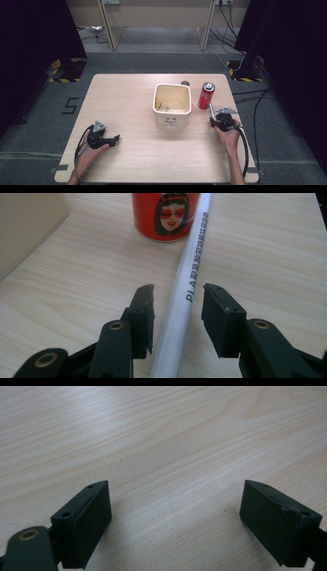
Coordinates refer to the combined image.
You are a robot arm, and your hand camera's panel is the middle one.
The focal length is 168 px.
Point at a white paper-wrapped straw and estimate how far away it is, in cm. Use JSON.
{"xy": [183, 297], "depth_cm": 11.3}
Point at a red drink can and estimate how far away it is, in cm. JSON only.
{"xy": [166, 216], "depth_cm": 13.4}
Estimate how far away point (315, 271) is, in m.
0.153
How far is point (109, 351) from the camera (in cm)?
5.4
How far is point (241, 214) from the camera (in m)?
0.187
